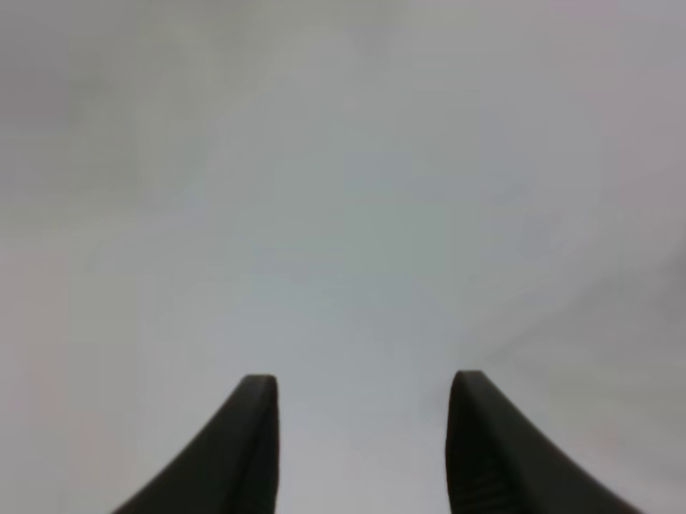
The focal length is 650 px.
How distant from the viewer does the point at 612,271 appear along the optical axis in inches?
8.67

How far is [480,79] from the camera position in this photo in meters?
0.22

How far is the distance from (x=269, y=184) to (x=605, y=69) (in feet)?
0.39

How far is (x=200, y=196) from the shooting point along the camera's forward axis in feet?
0.70

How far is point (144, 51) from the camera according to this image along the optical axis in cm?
20.7

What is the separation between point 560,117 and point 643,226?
4.6 centimetres

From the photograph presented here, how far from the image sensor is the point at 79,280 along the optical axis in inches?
8.41

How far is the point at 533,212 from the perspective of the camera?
0.22m

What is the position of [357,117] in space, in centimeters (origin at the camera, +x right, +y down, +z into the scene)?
(0.5, -4.5, 21.3)

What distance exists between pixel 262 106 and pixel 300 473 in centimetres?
12.5

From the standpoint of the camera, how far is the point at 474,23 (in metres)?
0.22

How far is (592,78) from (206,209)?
0.443ft

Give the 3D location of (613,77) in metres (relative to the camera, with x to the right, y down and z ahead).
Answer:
(0.091, -0.059, 0.220)

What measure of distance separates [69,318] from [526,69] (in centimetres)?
17.2

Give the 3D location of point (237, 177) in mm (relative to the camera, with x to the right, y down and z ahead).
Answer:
(-34, -25, 212)

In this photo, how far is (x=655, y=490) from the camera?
224 millimetres

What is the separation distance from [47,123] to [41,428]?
101mm

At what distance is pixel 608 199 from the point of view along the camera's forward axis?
22.0 cm
